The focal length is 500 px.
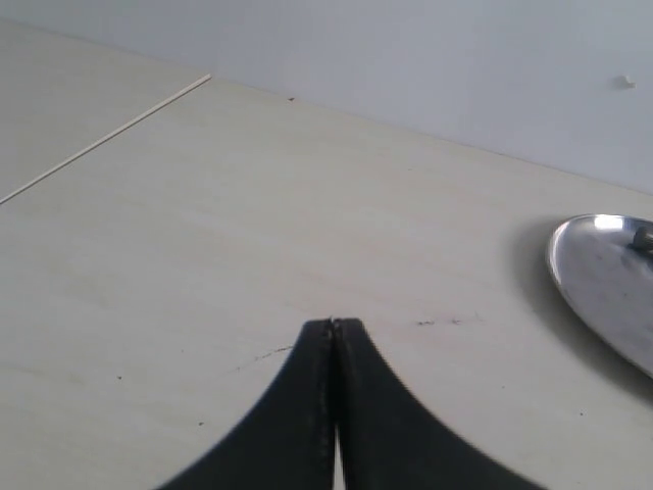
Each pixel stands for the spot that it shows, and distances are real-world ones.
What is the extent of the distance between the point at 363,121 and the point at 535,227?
27.0 cm

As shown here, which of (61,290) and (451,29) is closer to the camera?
(61,290)

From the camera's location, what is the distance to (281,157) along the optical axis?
1.842 feet

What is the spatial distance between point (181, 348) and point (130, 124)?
1.090 feet

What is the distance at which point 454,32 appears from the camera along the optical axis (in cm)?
61.7

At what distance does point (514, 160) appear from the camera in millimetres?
667

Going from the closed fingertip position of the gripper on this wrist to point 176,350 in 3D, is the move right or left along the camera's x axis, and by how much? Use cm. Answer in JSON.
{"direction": "left", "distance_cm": 9.7}

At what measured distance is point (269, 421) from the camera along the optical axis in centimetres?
7.4

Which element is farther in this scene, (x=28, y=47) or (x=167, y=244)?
(x=28, y=47)

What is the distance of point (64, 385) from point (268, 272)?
161 millimetres

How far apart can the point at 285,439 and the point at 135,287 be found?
323 mm

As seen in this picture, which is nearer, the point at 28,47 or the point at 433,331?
the point at 433,331

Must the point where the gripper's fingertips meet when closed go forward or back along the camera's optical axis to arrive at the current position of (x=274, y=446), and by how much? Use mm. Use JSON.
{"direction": "back", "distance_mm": 53}

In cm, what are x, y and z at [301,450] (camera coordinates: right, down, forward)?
(-0.3, 3.0, 6.6)

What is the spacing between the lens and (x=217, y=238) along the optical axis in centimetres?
42.5

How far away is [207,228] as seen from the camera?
0.435 metres

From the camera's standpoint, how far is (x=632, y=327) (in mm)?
417

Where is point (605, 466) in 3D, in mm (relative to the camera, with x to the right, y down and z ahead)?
(171, 148, 308)

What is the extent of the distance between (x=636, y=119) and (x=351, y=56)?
359mm

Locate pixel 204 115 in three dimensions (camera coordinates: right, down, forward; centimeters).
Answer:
(-14.7, -13.0, 61.6)

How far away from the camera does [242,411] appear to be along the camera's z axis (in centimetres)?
29.6

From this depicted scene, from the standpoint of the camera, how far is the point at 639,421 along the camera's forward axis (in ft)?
1.122

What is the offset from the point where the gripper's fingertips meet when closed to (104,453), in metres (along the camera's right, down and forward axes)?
(-0.116, 0.088, 0.144)

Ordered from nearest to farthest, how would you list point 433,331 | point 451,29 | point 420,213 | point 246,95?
1. point 433,331
2. point 420,213
3. point 451,29
4. point 246,95

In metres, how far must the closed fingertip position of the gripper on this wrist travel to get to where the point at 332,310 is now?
0.260

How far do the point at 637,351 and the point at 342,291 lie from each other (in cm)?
23.2

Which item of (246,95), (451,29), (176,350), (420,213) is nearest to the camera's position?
(176,350)
